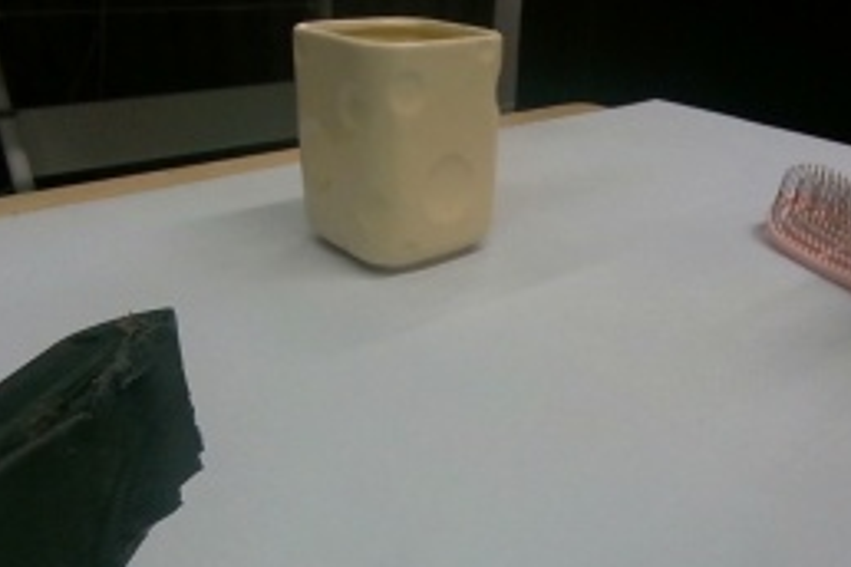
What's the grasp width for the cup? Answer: Approximately 97 mm.
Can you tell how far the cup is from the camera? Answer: 309 mm.
